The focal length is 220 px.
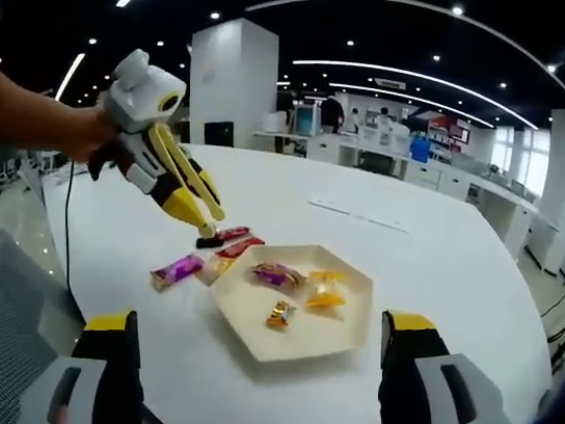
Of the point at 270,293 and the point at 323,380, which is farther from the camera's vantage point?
the point at 270,293

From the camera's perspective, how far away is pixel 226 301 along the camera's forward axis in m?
0.260

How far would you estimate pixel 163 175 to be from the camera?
0.650ft

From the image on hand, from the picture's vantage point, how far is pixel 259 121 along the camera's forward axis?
3.050m

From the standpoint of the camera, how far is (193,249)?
0.370m

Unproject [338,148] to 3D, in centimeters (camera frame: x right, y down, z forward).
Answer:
(64.0, -72.5, 237.8)

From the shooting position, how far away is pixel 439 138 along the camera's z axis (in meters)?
4.376

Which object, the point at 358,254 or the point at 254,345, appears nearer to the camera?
the point at 254,345

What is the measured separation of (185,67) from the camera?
384.9 cm

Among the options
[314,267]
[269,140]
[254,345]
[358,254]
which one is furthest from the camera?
[269,140]

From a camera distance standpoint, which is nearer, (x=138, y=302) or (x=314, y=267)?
(x=138, y=302)

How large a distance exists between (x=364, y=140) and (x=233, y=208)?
84.08 inches

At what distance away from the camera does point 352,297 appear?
287mm

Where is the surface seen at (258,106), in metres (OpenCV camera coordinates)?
(-0.329, -1.541, 2.929)

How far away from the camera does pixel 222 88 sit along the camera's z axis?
8.400ft

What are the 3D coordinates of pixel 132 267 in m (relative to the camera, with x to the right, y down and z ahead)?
(-0.250, 0.093, 0.298)

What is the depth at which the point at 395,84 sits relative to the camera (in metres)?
4.598

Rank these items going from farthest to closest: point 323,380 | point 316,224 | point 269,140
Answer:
point 269,140
point 316,224
point 323,380

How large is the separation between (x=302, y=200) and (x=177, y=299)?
45.6 cm

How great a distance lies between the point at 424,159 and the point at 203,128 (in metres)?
2.934

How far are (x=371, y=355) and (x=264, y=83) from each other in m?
3.434

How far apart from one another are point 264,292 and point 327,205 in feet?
1.253

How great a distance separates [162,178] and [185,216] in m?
0.047
